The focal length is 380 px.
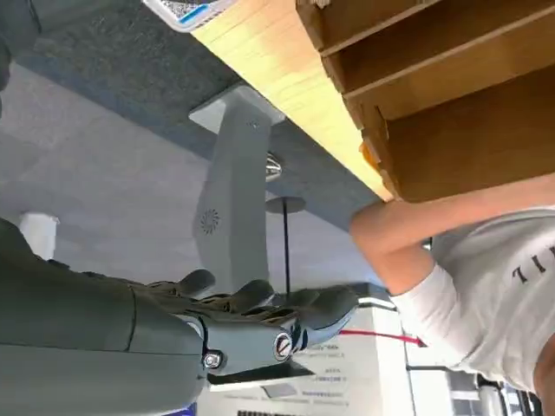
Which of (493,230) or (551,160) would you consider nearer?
(551,160)

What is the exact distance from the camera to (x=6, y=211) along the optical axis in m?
2.509

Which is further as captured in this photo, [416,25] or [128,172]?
[128,172]

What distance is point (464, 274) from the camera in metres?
0.740

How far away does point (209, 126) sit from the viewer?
5.348ft

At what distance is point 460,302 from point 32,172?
219.1 cm

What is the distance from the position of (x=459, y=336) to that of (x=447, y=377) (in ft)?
16.356

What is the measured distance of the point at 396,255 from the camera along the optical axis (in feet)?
2.075

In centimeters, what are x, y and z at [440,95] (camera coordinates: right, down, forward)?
(10.0, -6.9, 24.0)

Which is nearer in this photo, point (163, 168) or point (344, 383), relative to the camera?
point (163, 168)

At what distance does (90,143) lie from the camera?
176.4 centimetres

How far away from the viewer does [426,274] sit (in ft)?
2.195

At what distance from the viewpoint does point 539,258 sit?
28.74 inches

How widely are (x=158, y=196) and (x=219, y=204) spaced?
3.896 feet

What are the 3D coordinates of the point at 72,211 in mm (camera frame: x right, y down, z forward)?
(-1465, 27, 2555)

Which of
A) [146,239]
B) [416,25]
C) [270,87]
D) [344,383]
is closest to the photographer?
[416,25]

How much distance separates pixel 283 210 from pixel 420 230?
209.1 centimetres

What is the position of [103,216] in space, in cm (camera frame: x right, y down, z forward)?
(-128.8, 6.0, 267.2)

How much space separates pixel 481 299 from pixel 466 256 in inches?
3.32

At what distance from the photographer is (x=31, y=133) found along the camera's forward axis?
5.467 ft

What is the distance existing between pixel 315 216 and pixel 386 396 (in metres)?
2.950

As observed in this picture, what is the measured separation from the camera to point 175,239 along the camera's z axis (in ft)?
10.604

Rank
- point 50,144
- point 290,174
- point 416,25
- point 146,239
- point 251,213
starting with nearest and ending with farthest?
1. point 416,25
2. point 251,213
3. point 50,144
4. point 290,174
5. point 146,239
